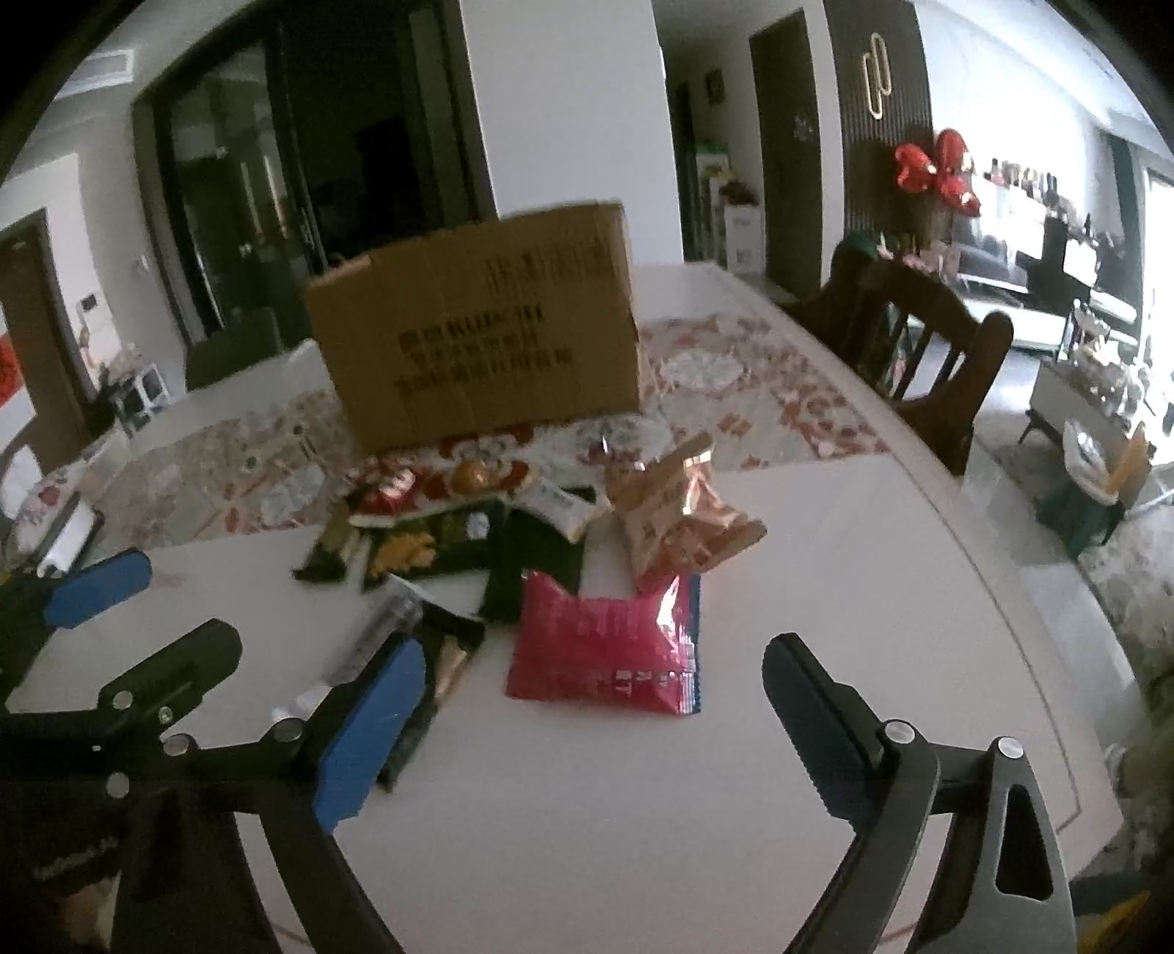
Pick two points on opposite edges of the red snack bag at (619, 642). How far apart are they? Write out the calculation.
Real size ≈ 7.3 cm
Edge pixels: (518, 640), (695, 645)
Apparent size = √((695 - 518)² + (645 - 640)²) = 177 px
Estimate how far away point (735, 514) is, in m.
0.204
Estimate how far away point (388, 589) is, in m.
0.217
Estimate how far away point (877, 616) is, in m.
0.181
